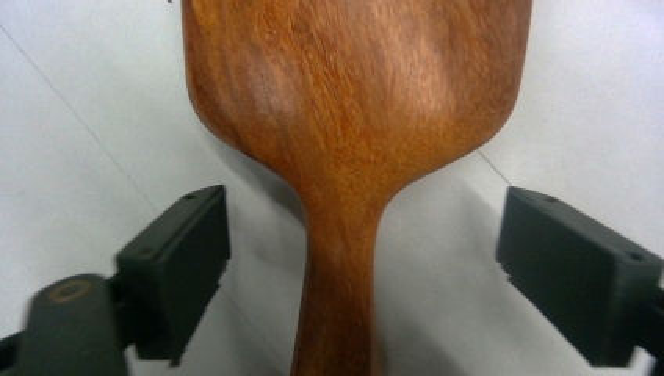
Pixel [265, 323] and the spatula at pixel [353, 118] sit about 7.4 cm from each other.
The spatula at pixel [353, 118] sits 7.4 cm from the camera.
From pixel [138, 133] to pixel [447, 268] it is 11.2 cm.
